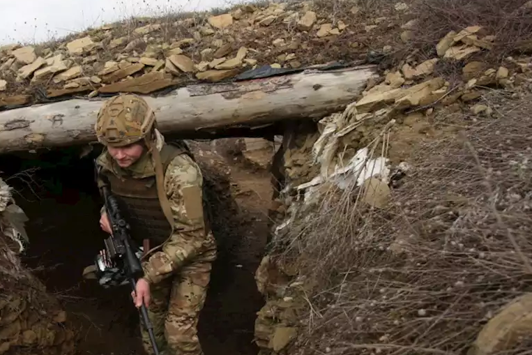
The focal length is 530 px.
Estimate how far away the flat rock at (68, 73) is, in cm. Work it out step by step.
Opposite edges: (53, 80), (82, 68)
Physical size ≈ 29.3 cm
Apparent size = √((82 − 53)² + (80 − 68)²) = 31 px
Depth = focal length × physical size / apparent size = 530 × 29.3 / 31 = 500.9 cm
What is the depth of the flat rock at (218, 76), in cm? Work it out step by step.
Opposite edges: (195, 74), (239, 73)
Physical size ≈ 37.2 cm
Apparent size = √((239 − 195)² + (74 − 73)²) = 44 px
Depth = focal length × physical size / apparent size = 530 × 37.2 / 44 = 448.1 cm
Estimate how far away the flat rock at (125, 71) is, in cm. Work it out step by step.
Opposite edges: (101, 82), (143, 64)
Physical size ≈ 41.7 cm
Apparent size = √((143 − 101)² + (82 − 64)²) = 46 px
Depth = focal length × physical size / apparent size = 530 × 41.7 / 46 = 480.5 cm
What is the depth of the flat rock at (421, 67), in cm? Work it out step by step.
Opposite edges: (400, 69), (437, 61)
Physical size ≈ 27.0 cm
Apparent size = √((437 − 400)² + (69 − 61)²) = 38 px
Depth = focal length × physical size / apparent size = 530 × 27.0 / 38 = 376.6 cm
